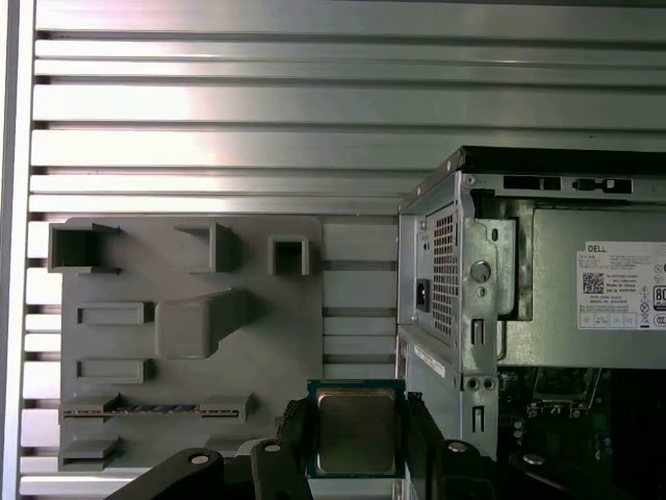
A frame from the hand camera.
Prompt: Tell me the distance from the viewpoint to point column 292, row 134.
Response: 357 millimeters

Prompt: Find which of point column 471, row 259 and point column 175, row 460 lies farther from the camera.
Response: point column 471, row 259

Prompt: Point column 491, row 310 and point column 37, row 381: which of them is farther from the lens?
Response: point column 37, row 381

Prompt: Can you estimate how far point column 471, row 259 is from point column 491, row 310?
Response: 24 millimeters

